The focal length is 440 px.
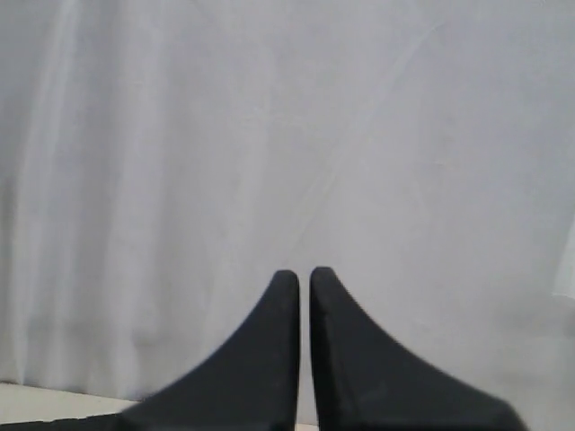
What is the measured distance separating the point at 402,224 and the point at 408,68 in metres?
0.254

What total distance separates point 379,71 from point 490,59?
17.2 cm

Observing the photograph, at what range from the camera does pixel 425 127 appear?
720mm

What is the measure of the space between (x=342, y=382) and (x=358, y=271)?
0.680m

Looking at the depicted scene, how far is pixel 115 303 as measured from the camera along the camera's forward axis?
0.776 meters

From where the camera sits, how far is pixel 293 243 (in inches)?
29.26

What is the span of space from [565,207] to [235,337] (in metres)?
0.742

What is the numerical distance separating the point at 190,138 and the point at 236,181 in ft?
0.359

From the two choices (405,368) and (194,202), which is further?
(194,202)

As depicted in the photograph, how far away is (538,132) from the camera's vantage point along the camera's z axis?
0.691 m

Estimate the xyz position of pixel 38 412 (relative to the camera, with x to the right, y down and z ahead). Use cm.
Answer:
(-38.4, 33.2, 68.9)

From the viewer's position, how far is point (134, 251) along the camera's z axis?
30.42 inches

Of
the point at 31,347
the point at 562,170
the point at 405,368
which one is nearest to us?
the point at 405,368

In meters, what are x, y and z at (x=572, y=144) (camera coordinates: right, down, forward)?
(0.437, -0.083, 0.682)

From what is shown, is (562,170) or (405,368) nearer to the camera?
(405,368)

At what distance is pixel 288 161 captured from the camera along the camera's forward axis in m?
0.746

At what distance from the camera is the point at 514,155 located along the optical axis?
2.285ft

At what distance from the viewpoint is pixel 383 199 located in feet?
2.383

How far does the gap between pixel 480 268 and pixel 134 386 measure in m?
0.612

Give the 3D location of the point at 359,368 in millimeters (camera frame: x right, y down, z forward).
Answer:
(11, 26, 68)

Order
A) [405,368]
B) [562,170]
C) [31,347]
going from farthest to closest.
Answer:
[31,347]
[562,170]
[405,368]

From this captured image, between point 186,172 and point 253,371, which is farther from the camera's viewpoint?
point 186,172

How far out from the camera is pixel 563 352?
0.679 meters
